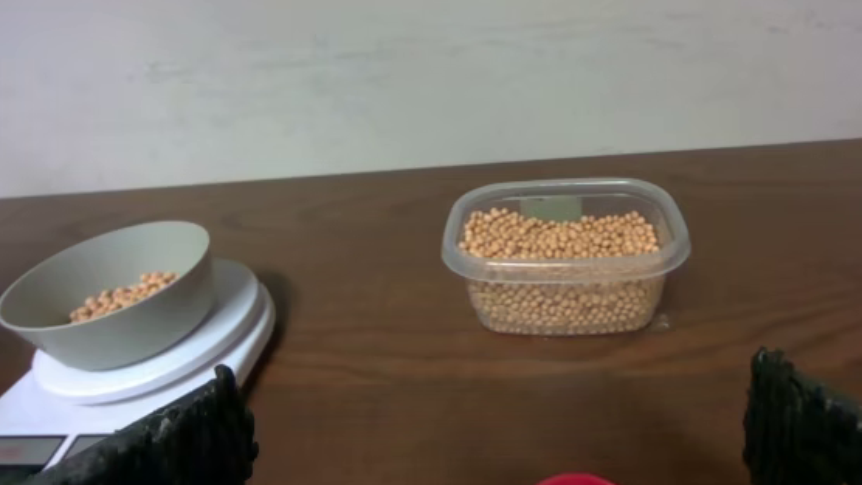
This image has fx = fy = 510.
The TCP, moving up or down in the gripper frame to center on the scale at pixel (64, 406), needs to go 15 centimeters down.
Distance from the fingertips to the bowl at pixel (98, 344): 29 centimeters.
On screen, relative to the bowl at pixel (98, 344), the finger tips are lower.
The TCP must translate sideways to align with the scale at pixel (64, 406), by 26 centimeters to the left.
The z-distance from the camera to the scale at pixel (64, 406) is 31 centimeters.
